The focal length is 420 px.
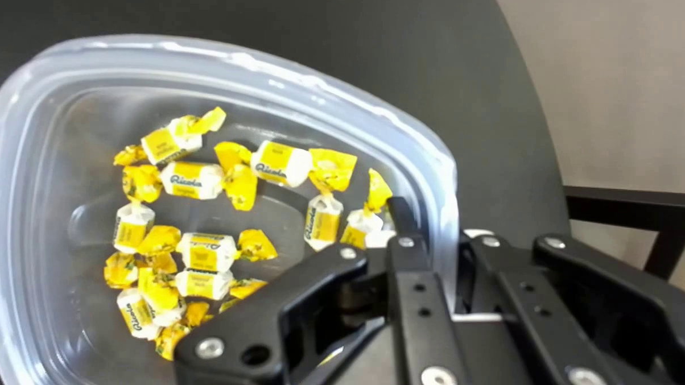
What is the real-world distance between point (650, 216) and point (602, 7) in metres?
0.286

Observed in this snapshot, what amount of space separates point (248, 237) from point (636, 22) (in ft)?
1.665

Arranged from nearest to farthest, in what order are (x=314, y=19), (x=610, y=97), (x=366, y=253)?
1. (x=366, y=253)
2. (x=314, y=19)
3. (x=610, y=97)

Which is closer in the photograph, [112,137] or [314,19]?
[112,137]

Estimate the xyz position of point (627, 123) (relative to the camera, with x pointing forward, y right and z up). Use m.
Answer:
(0.492, 0.333, 0.081)

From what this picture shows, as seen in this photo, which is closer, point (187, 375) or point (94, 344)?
point (187, 375)

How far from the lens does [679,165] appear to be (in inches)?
17.45

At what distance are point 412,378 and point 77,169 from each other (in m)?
0.171

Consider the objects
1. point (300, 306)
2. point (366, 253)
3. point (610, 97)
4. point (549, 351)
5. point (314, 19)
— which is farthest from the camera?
point (610, 97)

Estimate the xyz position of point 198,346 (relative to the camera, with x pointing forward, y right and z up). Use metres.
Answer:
(0.085, -0.029, -0.031)

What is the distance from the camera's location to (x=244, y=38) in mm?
248

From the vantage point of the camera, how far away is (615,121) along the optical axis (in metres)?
0.506

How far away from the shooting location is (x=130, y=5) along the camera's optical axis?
230mm

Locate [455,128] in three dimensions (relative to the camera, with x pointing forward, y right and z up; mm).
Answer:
(292, 79, 44)

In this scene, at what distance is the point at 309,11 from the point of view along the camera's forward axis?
0.255 meters

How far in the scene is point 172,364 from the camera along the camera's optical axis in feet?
0.257

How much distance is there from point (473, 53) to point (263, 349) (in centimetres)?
25.9

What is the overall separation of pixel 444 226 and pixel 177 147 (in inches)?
4.36

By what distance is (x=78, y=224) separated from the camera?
18.6 cm

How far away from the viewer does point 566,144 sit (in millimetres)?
577

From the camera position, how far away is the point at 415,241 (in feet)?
0.423

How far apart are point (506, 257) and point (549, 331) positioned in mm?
37
